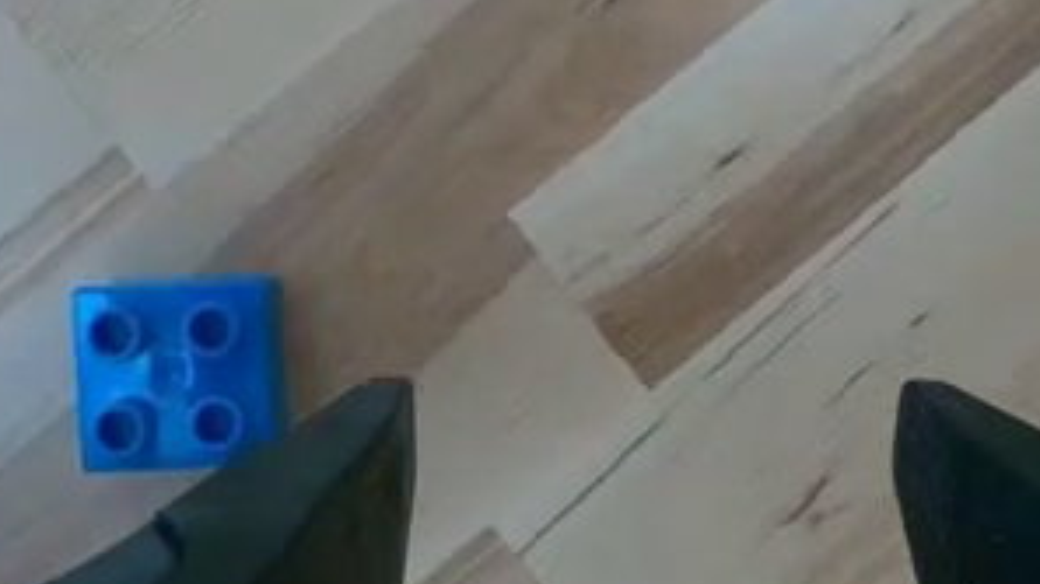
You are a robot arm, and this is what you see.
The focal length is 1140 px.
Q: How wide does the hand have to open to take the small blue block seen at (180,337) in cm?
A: 3.3 cm.
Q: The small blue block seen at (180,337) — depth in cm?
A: 18.9 cm.
